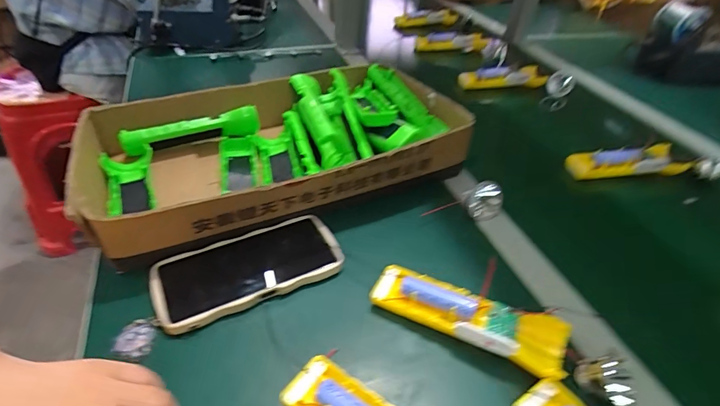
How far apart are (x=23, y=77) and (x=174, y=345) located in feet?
4.05

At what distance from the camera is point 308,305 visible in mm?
376

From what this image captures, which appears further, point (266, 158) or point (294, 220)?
point (266, 158)

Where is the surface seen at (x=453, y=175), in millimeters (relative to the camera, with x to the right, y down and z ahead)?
(123, -37, 532)

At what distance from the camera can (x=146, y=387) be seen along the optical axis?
26.0 cm

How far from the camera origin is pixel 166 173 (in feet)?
1.66

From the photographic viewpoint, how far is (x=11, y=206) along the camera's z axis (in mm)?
1551

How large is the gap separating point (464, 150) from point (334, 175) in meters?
0.18

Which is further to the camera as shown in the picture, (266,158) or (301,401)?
(266,158)

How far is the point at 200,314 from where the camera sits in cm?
34.9

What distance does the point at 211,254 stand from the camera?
404 mm

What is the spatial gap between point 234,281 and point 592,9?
1.38 meters

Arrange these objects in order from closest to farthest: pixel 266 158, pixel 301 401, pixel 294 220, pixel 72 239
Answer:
1. pixel 301 401
2. pixel 294 220
3. pixel 266 158
4. pixel 72 239

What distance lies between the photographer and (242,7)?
2.874ft

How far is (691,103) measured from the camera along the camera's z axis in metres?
0.87

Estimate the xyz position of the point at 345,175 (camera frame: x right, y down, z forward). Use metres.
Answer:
(-0.015, -0.029, 0.427)

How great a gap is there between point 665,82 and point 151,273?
3.361ft

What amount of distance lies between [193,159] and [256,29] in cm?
48.9

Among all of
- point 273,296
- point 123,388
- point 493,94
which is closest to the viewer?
point 123,388

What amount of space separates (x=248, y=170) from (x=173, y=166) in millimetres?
93

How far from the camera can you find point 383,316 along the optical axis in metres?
0.37

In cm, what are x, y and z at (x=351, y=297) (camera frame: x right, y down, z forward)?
(-0.8, 8.9, 38.4)

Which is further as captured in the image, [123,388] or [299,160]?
[299,160]
